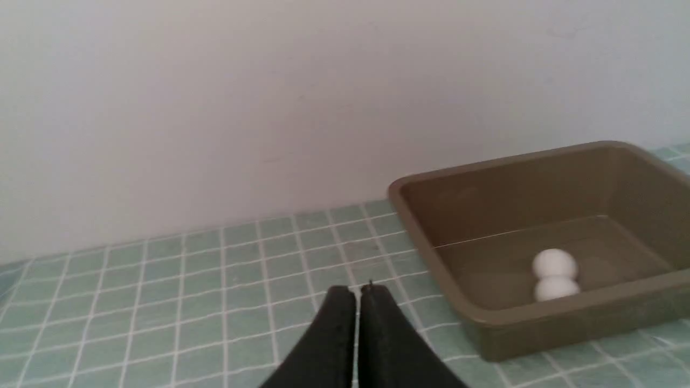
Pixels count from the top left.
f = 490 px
### How wide is the plain ball at (554, 263) from the gripper's point of view, in millimeters? Digits only.
30

### Say the depth of the plain ball at (554, 263). Give it in millimeters. Digits only.
488

